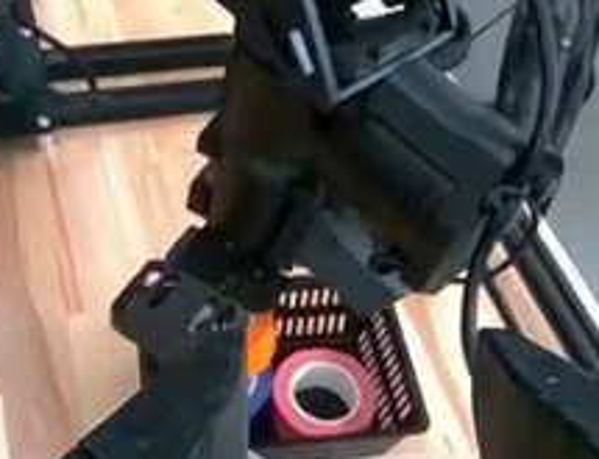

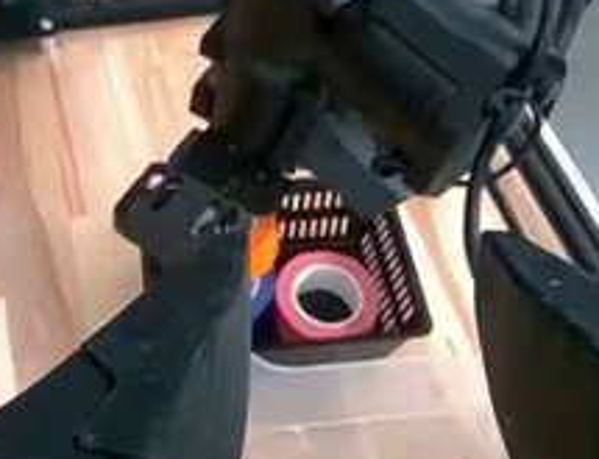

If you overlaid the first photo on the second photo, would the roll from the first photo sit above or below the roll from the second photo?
below
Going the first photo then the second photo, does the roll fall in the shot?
no
